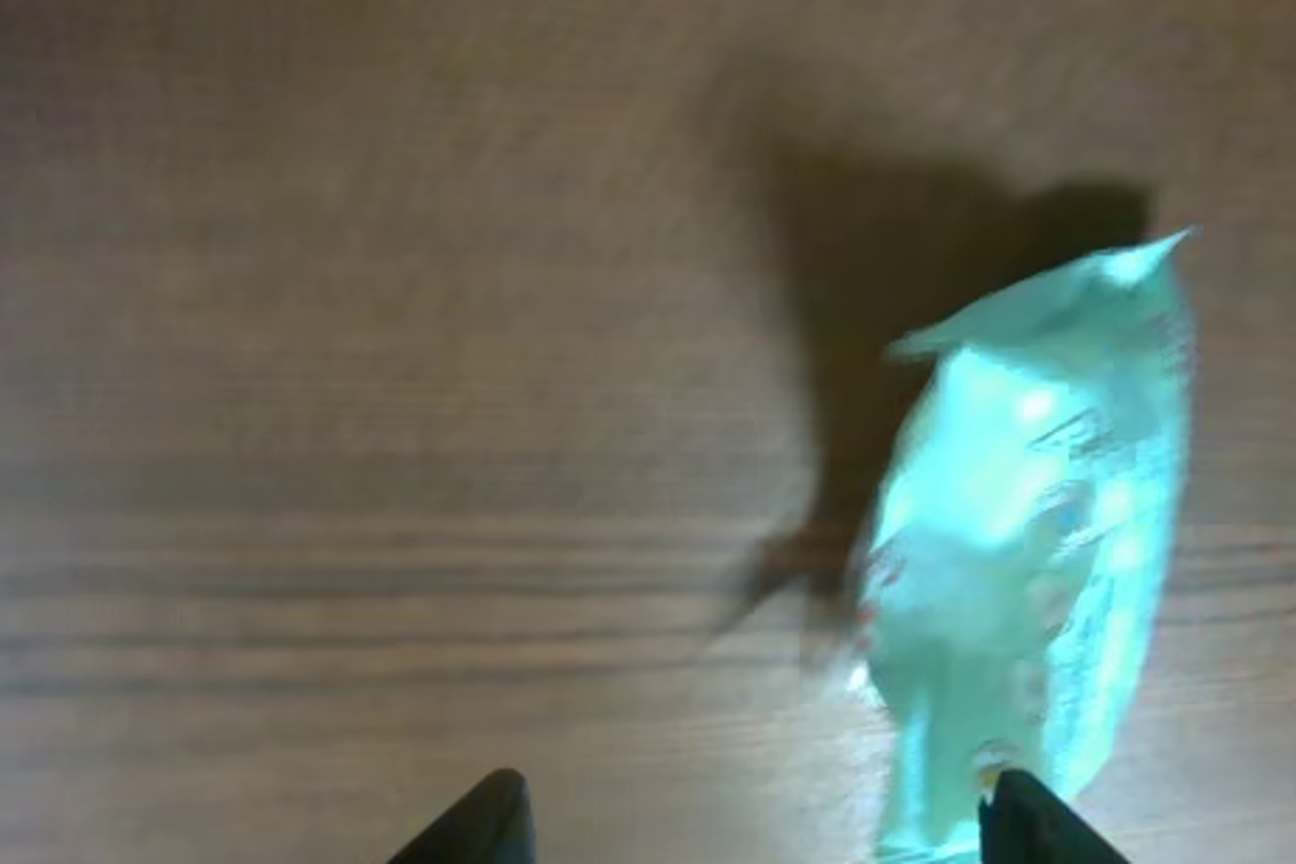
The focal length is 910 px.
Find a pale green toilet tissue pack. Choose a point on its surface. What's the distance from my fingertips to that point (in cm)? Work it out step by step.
Where the fingertips would meet: pixel (744, 822), depth: about 9.5 cm
Pale green toilet tissue pack: pixel (1014, 562), depth: about 15.5 cm
Ahead = object depth - fingertip depth = 15.5 - 9.5 = 6.0 cm
Right of the fingertips: about 4.6 cm
Down from the fingertips: about -2.2 cm
Straight-line distance = sqrt(ahead^2 + right^2 + down^2) = sqrt(6.0^2 + 4.6^2 + (-2.2)^2) = 7.9 cm
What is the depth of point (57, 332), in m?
0.145
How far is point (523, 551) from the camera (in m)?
0.179
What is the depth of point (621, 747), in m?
0.202
